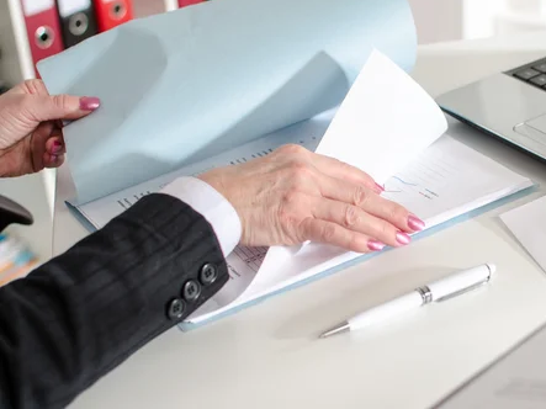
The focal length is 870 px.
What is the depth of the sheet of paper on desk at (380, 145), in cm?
87.9
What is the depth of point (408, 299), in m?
0.710
